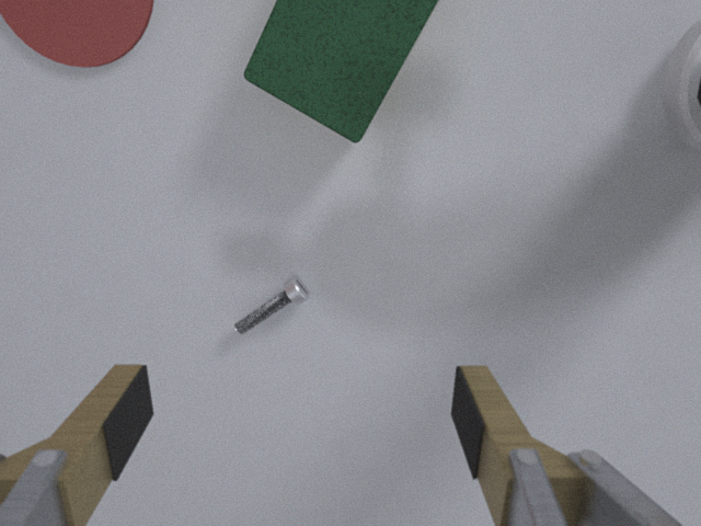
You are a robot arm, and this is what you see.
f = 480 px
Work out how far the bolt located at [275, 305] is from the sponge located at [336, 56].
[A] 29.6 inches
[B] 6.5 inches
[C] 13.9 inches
B
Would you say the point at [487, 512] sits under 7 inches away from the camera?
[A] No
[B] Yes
A
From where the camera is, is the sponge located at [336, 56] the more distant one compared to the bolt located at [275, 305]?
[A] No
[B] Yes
A
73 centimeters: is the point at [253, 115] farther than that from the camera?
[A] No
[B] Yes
A
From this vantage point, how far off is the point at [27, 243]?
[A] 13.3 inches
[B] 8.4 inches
A
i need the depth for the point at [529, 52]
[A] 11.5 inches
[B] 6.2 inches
A
